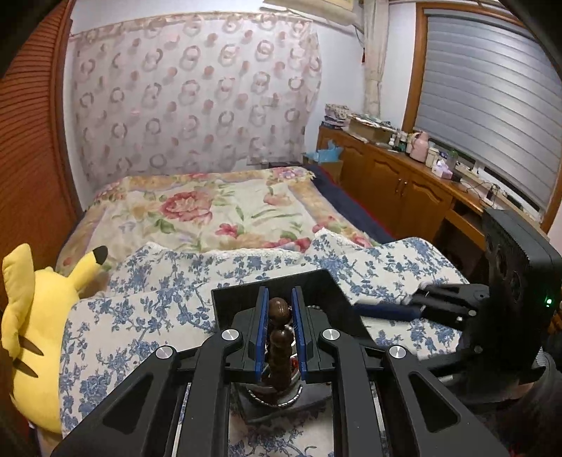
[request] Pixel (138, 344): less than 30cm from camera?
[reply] Yes.
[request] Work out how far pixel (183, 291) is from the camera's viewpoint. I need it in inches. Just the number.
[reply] 10.0
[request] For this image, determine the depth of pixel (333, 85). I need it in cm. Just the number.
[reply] 177.7
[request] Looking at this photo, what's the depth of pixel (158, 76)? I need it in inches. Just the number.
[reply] 46.0
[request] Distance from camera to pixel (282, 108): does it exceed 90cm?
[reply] Yes.
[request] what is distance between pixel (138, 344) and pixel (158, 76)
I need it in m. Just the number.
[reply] 1.931
